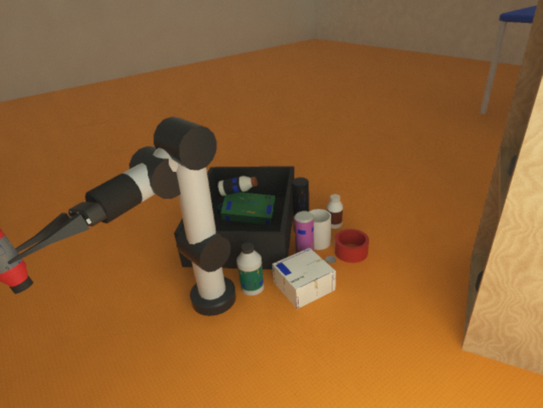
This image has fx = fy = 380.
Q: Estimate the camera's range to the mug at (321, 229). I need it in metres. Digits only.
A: 1.088
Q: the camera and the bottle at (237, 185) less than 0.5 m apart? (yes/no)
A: no
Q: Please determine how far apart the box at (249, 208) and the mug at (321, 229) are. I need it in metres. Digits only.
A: 0.268
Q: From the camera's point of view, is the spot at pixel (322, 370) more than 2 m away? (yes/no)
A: no
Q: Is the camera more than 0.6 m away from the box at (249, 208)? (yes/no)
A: yes
